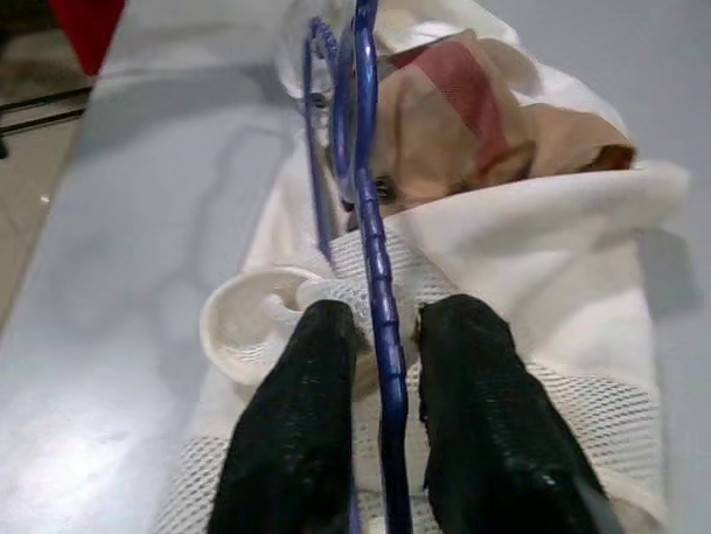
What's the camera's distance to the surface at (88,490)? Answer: 16.0 cm.
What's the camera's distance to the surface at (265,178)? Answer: 27.0 cm.
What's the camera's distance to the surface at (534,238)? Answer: 17.5 cm.
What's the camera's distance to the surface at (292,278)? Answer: 14.2 cm.
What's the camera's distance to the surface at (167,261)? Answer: 22.9 cm.
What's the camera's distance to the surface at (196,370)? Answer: 18.7 cm.
